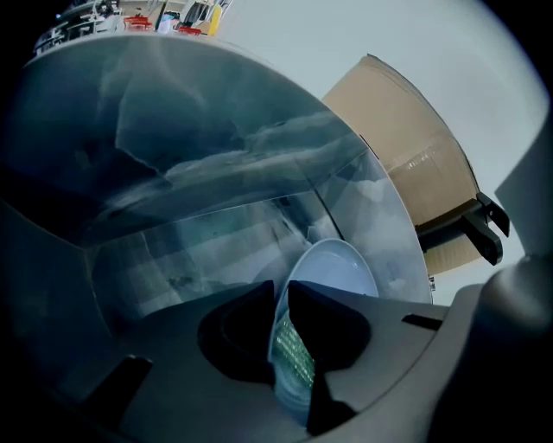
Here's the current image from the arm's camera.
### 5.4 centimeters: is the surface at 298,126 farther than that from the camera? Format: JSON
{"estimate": true}

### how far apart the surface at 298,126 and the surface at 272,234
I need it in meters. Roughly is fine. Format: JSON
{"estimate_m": 0.11}

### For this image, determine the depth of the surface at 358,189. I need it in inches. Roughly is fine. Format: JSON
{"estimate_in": 8}

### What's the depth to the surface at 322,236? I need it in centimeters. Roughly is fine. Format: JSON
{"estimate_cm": 22}

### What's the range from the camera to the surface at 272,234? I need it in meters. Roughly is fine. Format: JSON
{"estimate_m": 0.15}

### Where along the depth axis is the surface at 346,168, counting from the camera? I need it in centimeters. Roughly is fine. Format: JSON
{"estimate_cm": 20}

